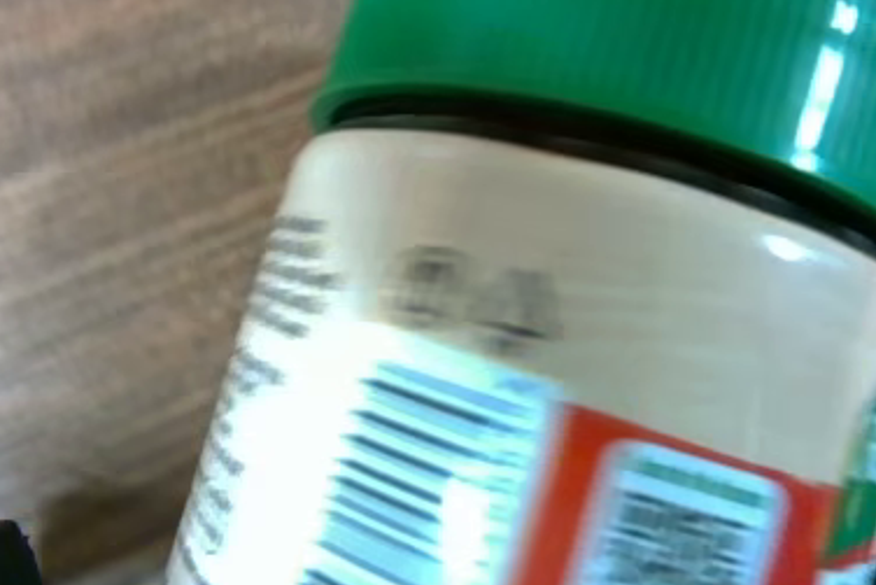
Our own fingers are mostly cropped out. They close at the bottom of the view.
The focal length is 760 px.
### Horizontal and vertical move so the jaws point at the jar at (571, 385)? Reply in plain English.
To face the jar head-on, the hand should translate 1.3 cm to the right and 4.0 cm up.

### Quick one: depth of the jar? Reply in plain English.
Judging by eye, the jar is 5.8 cm from the camera.

